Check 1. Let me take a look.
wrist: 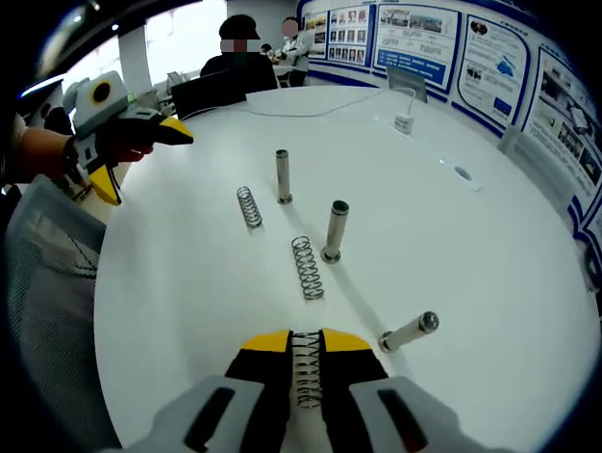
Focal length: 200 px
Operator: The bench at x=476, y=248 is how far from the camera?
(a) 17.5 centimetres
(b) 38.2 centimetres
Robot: (a)
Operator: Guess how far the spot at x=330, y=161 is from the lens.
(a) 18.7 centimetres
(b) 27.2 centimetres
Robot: (b)
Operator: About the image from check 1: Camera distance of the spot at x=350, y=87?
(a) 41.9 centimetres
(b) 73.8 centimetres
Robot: (b)
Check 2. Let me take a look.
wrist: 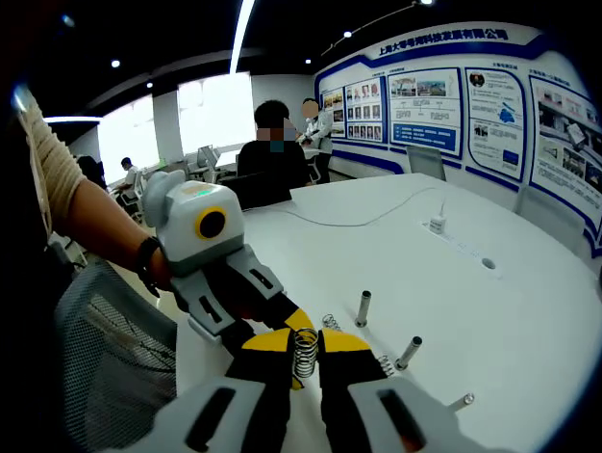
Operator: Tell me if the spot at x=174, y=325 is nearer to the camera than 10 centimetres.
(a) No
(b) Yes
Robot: (a)
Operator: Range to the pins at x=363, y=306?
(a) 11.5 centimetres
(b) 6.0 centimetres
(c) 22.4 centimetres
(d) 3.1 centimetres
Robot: (c)
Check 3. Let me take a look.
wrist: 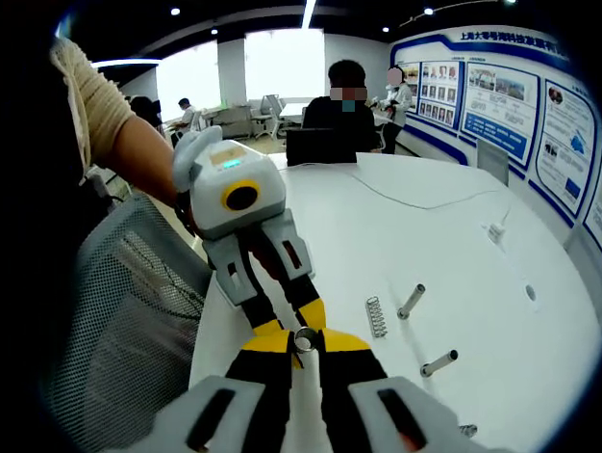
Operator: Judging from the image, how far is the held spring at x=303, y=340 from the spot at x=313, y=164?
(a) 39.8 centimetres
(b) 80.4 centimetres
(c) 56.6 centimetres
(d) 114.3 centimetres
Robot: (c)
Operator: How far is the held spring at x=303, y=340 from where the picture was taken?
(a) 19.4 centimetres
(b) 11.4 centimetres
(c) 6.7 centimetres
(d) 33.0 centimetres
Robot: (b)
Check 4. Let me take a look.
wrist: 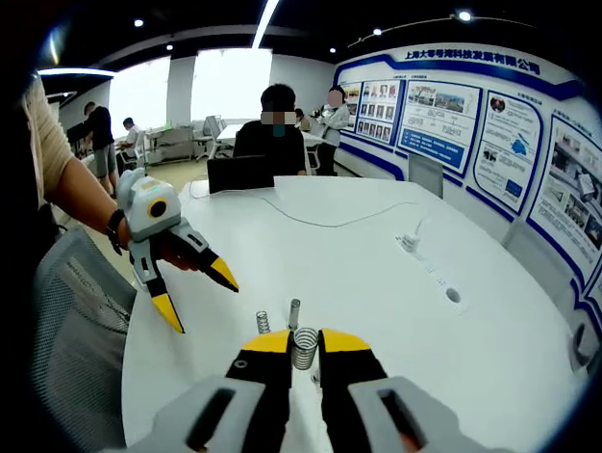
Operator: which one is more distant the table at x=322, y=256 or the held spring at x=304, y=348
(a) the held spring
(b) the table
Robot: (b)
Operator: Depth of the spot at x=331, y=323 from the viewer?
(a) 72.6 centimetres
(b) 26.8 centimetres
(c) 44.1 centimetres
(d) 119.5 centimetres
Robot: (b)
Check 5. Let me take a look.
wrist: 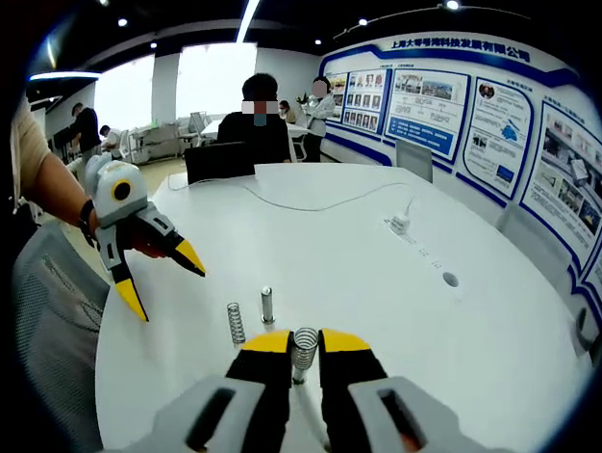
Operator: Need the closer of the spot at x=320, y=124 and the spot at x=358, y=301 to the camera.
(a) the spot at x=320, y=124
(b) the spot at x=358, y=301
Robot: (b)
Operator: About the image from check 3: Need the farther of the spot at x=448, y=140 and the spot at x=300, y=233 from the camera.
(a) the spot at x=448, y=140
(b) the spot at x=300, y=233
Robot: (a)
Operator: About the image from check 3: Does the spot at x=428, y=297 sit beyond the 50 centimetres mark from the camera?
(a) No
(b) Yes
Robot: (a)
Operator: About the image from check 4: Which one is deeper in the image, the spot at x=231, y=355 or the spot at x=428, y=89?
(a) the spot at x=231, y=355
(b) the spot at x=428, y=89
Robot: (b)
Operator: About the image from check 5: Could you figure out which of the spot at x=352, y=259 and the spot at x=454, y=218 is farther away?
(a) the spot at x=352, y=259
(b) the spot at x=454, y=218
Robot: (b)
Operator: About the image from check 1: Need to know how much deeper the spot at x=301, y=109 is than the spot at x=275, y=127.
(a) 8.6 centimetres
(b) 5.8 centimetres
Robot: (a)
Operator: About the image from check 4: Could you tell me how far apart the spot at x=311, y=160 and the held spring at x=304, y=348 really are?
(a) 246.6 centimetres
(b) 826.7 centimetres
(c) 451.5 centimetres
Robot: (a)
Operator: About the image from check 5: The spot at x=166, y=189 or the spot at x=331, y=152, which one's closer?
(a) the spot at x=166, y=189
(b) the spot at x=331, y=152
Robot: (a)
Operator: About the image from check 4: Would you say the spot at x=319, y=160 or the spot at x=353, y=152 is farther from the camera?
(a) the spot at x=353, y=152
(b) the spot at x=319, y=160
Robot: (a)
